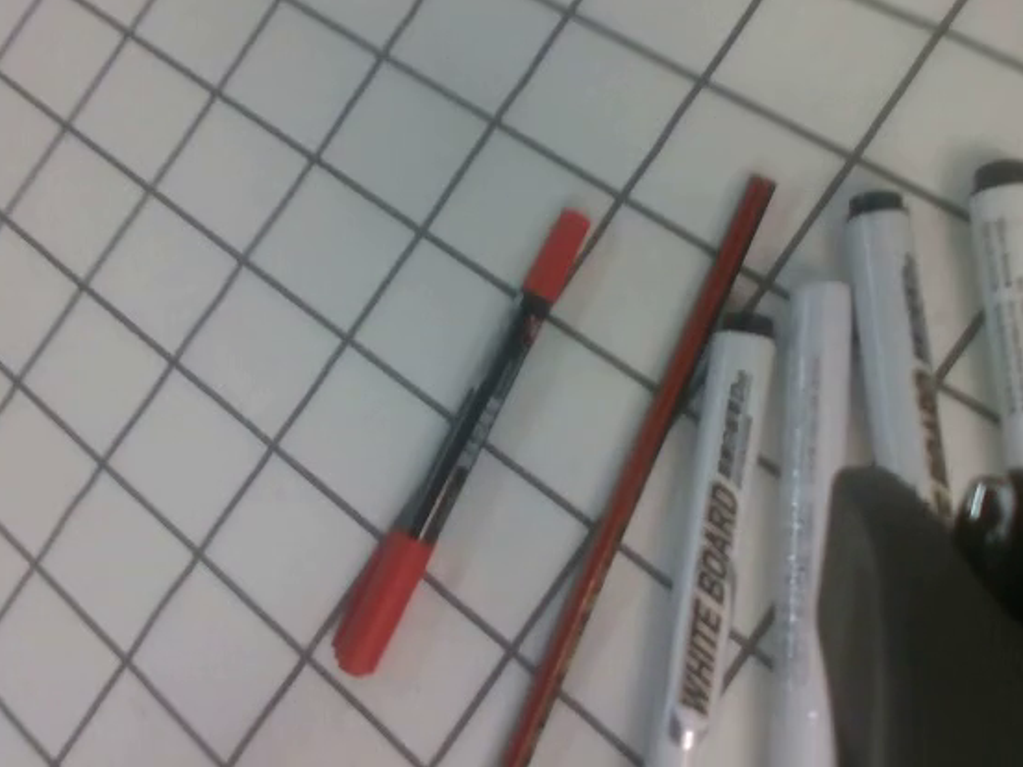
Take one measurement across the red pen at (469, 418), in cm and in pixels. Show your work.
True size ≈ 13.7 cm
Edges: (344, 669), (573, 211)
Apparent size = √((573 − 344)² + (669 − 211)²) = 512 px
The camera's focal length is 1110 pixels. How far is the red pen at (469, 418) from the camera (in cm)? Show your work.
Depth = focal length × true size ÷ apparent size = 1110 × 13.7 ÷ 512 = 29.7 cm
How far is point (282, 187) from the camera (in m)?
0.353
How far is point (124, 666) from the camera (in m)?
0.338
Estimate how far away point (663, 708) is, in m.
0.263
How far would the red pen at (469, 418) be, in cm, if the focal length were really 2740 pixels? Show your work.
Depth = focal length × true size ÷ apparent size = 2740 × 13.7 ÷ 512 = 73.3 cm
